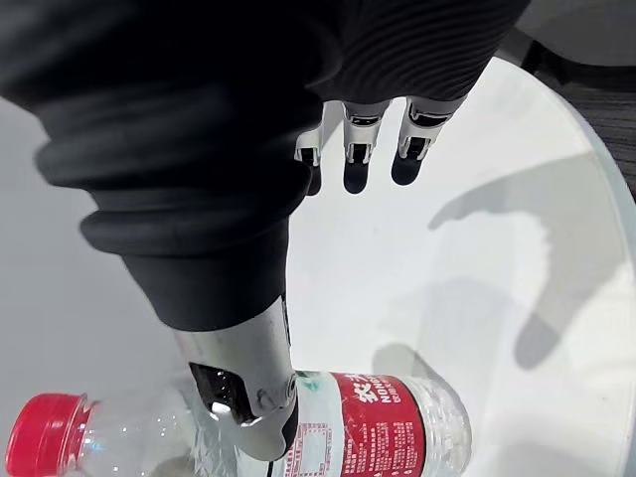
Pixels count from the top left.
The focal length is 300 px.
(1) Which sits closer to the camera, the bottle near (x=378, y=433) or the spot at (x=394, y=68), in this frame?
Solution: the spot at (x=394, y=68)
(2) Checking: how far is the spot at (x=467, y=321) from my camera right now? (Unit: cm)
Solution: around 17.5 cm
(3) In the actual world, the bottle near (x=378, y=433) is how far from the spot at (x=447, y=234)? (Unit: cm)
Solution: around 13.0 cm
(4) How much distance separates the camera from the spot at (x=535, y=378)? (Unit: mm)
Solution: around 136 mm
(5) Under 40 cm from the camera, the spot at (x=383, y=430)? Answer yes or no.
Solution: yes
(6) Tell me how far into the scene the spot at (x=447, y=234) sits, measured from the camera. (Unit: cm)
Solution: around 20.3 cm
